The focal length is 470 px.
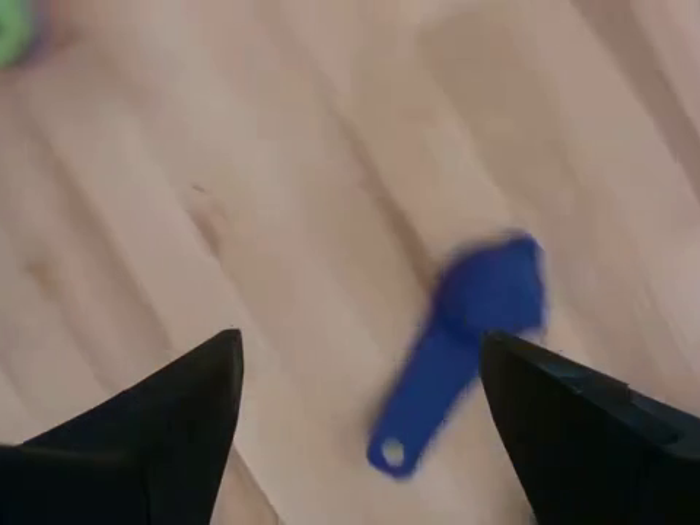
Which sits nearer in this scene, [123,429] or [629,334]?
[123,429]

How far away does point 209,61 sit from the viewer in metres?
0.234

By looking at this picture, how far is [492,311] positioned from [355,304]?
0.067 m

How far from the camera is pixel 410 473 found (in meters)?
0.241

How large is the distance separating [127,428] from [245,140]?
0.198 meters

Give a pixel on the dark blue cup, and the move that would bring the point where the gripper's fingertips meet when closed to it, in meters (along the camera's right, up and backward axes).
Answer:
[473,328], offset (0.054, -0.012, -0.119)

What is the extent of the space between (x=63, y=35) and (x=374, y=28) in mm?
158

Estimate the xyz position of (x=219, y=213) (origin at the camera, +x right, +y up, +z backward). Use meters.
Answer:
(-0.067, 0.025, -0.240)

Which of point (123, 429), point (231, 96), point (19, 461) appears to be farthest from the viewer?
point (231, 96)

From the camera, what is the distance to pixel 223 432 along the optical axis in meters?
0.088

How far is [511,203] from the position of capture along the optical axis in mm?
240

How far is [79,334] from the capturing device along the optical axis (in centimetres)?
24.5

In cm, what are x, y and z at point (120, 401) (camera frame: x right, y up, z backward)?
(-3.4, -2.0, -6.7)

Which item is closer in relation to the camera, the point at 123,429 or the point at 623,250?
the point at 123,429

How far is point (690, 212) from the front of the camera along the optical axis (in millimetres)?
240

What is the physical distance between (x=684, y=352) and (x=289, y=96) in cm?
23.6

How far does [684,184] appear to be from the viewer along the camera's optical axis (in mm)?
239

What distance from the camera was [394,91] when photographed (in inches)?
9.27
